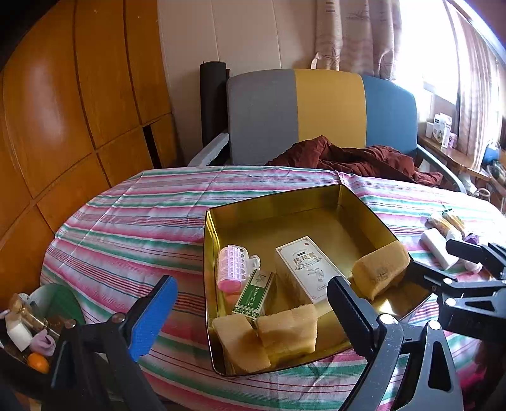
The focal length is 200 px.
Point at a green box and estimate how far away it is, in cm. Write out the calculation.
Pixel: (256, 295)
Endpoints: (243, 288), (265, 299)
Size in pixels = √((265 - 243)² + (299 - 288)²) = 25 px
Physical size ≈ 3.0 cm
Distance = focal length × physical size / size in pixels = 200 × 3.0 / 25 = 24.0 cm
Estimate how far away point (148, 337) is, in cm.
7.0
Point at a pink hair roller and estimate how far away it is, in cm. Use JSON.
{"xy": [232, 268], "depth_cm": 25.7}
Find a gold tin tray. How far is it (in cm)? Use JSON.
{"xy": [278, 202], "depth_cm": 36.8}
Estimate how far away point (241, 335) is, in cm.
16.3
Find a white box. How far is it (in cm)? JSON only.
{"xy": [303, 265], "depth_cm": 22.2}
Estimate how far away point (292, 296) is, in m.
0.236
